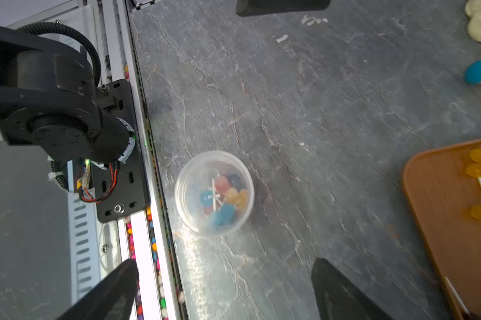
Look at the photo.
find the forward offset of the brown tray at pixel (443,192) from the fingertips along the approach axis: 11.5 centimeters.
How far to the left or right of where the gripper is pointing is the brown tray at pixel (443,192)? Right 24.1 centimeters.
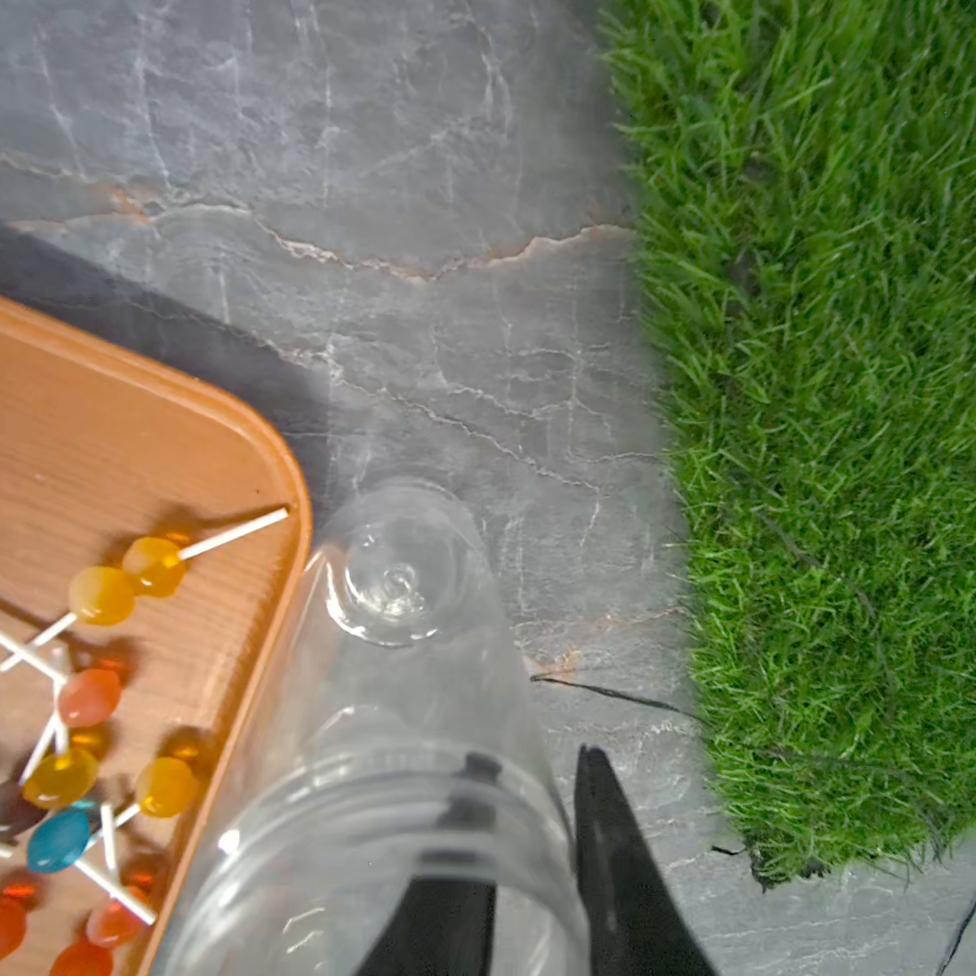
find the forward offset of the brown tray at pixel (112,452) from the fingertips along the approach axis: 7.1 centimeters.
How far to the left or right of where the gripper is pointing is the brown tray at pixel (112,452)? Left 11.4 centimeters.
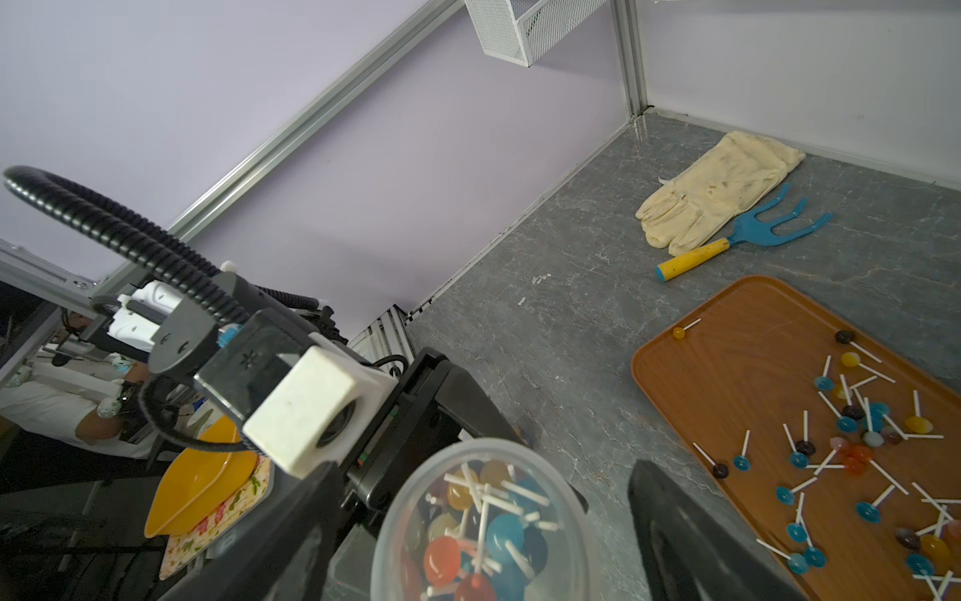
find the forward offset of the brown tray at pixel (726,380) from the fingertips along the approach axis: 26.3 centimeters.
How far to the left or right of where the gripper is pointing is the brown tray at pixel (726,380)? Right 29.4 centimeters.
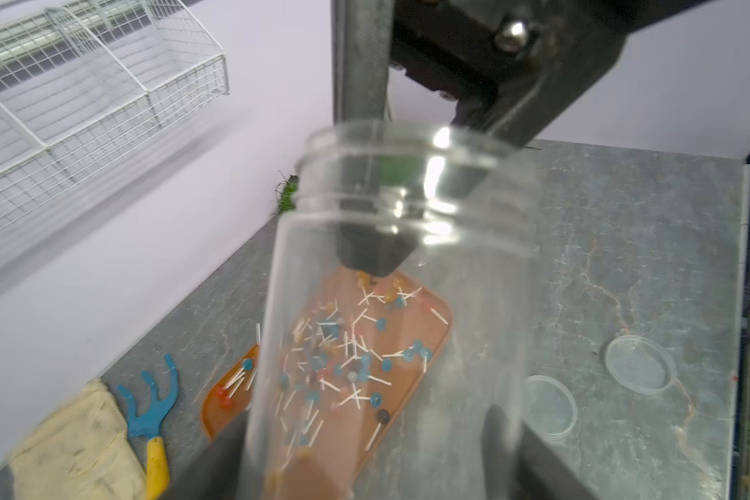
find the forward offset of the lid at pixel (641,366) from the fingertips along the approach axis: 17.6 centimeters.
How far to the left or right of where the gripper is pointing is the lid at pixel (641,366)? Right 28.1 centimeters.
